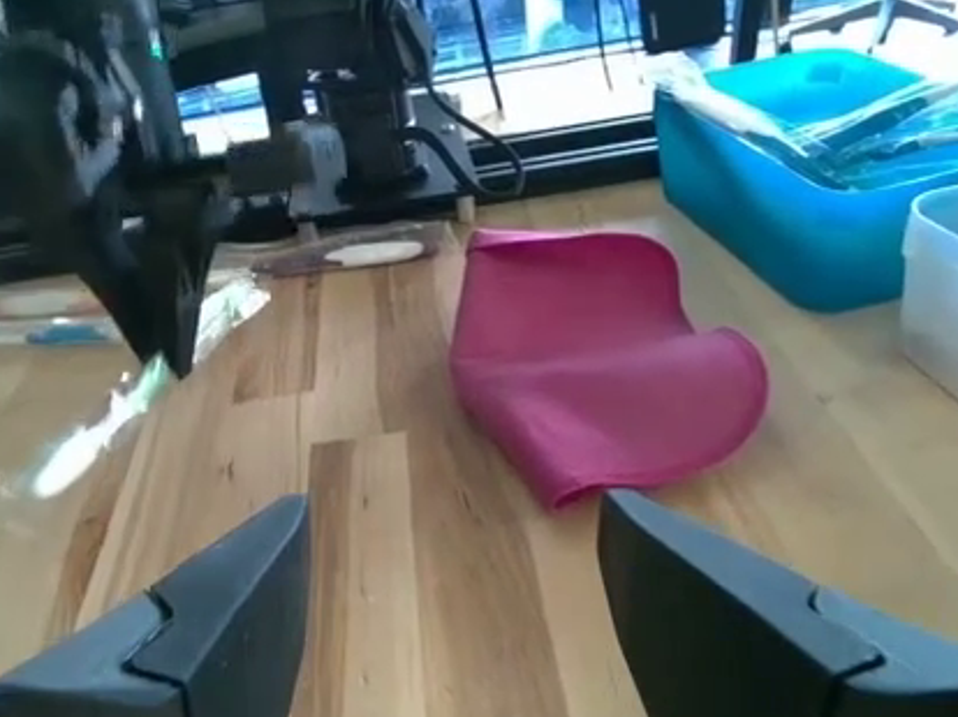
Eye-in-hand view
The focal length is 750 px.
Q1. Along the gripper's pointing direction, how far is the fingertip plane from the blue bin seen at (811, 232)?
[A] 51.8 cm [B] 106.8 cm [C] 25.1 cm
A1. C

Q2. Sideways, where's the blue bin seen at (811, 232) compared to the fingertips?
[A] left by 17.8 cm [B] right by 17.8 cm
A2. B

